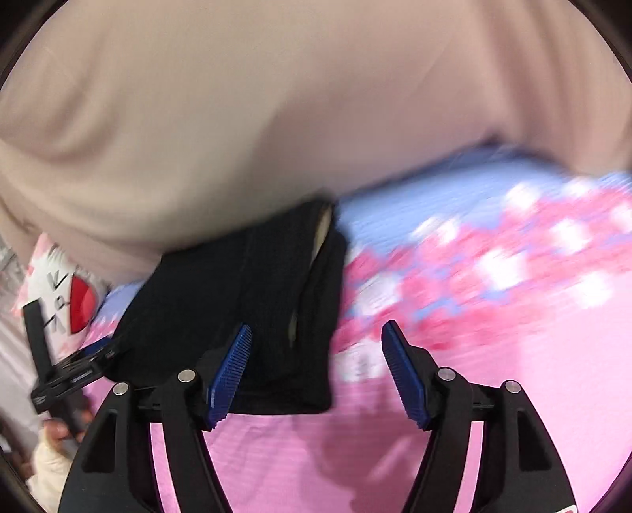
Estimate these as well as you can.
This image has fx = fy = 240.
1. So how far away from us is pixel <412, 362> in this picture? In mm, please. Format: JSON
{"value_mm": 82}
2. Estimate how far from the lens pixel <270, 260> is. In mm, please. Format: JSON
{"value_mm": 202}
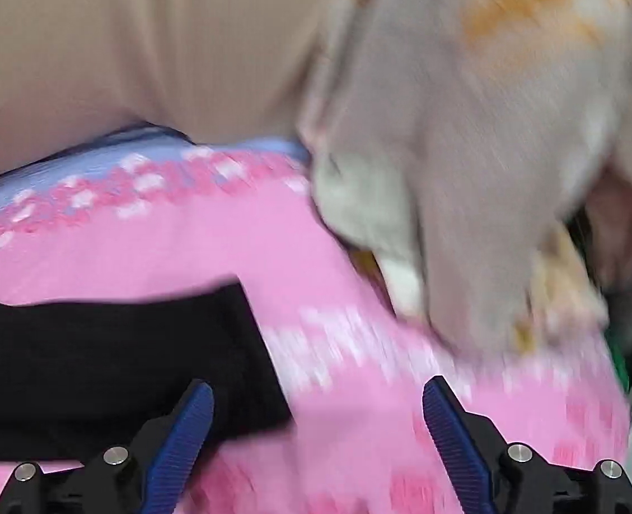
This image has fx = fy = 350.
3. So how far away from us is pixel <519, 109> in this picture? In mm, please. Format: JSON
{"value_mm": 187}
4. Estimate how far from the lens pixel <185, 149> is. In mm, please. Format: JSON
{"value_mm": 460}
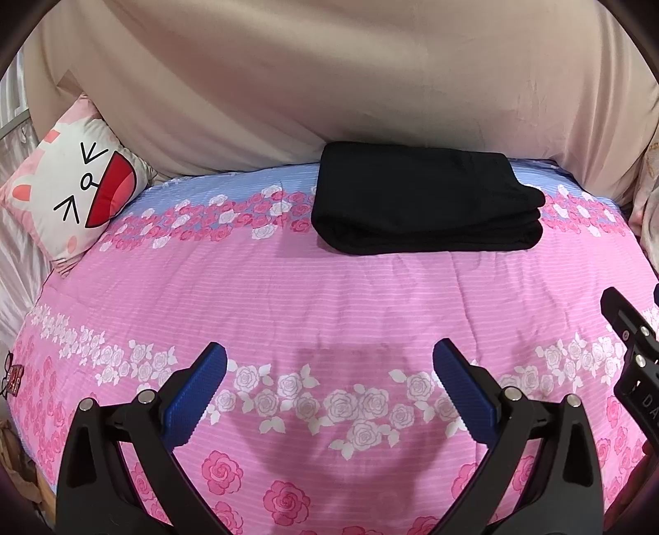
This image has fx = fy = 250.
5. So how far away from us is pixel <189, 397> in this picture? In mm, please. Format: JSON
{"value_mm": 74}
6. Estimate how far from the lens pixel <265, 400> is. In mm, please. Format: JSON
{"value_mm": 188}
